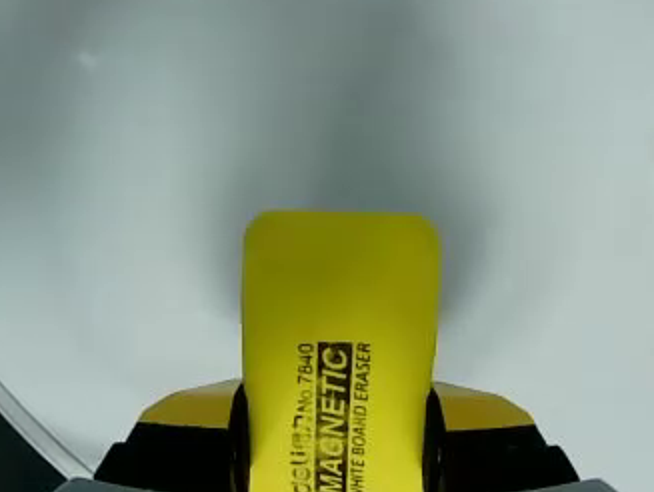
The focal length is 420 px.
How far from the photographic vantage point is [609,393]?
157 mm

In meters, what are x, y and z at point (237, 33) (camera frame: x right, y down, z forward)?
(-0.039, -0.090, 0.160)

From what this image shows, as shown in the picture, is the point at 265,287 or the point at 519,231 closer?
the point at 265,287

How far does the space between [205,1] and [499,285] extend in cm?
17.6

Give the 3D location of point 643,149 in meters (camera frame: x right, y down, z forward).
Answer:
(0.151, -0.043, 0.157)

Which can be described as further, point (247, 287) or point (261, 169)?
point (261, 169)

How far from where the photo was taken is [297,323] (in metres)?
0.096

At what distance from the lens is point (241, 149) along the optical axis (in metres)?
0.160

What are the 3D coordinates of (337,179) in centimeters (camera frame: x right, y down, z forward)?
(0.4, -2.6, 16.0)

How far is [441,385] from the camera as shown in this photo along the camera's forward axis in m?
0.101

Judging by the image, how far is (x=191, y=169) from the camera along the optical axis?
0.528ft

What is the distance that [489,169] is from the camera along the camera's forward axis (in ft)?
0.520

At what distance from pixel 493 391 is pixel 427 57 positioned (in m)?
0.141

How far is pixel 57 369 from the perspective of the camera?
162 mm

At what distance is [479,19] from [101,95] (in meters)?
0.173

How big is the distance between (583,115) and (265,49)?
143 millimetres

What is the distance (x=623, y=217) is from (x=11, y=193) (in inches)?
11.36

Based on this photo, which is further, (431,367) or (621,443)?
(621,443)

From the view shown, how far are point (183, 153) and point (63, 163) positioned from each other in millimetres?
62

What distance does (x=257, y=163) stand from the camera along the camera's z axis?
16.0 cm

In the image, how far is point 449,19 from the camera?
0.520 feet
